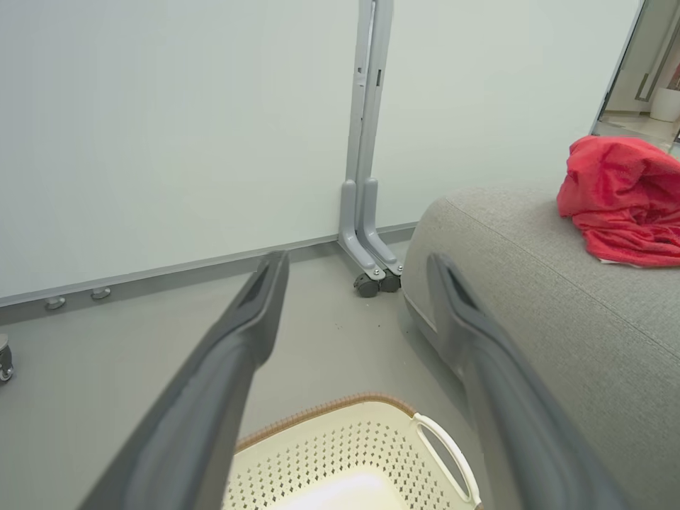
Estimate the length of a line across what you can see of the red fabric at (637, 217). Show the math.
Actual size ~ 13.9 cm
Edge pixels: (627, 263), (654, 147)
Size in the image = sqrt((654 - 627)**2 + (263 - 147)**2) = 119 px
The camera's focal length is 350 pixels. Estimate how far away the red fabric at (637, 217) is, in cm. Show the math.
Depth = focal length * actual size / size in the image = 350 * 13.9 / 119 = 40.9 cm
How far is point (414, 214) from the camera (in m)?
1.053
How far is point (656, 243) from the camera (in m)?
0.405
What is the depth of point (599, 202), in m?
0.428
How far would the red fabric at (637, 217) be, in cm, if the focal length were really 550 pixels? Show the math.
Depth = focal length * actual size / size in the image = 550 * 13.9 / 119 = 64.2 cm
